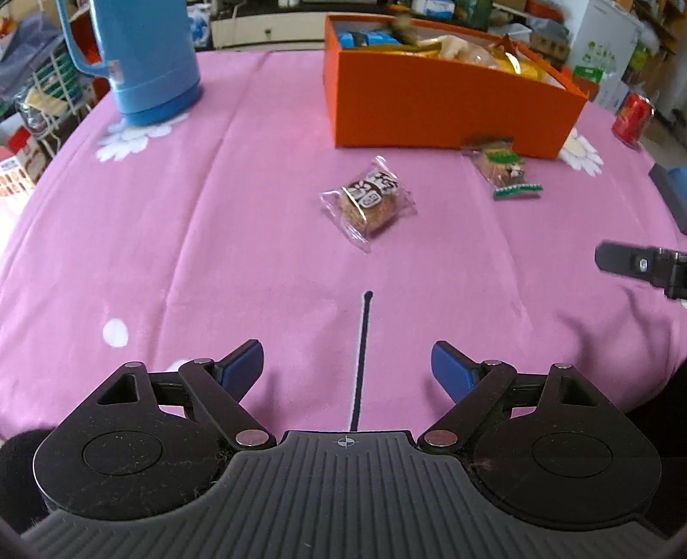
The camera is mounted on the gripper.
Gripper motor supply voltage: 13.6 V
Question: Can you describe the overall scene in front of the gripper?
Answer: The gripper faces a table covered with a pink cloth, where two small wrapped snacks lie in front of an orange box filled with more packets. A blue pitcher-like container stands on the left and a red can sits on the right. The background is a cluttered room with shelves, baskets and assorted household items.

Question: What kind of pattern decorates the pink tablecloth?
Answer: It has white daisy-like flowers printed on it.

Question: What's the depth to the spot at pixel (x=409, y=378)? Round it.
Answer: It's about 0.19 meters away.

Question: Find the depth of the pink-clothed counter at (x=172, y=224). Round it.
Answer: The camera is 0.24 meters from the pink-clothed counter at (x=172, y=224).

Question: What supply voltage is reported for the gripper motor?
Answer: 13.6 V

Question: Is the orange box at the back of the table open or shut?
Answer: The orange box is open at the top.

